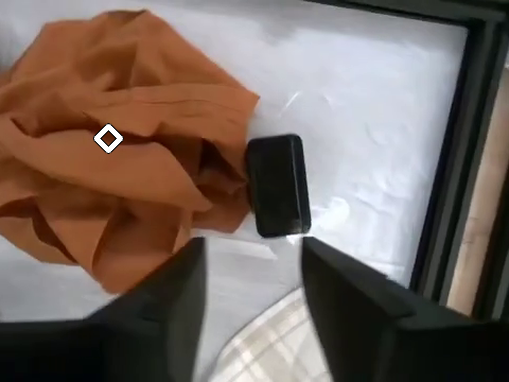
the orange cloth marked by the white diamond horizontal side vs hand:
left
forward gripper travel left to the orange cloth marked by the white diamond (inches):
5.1
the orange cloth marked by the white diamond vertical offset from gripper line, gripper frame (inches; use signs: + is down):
-0.4
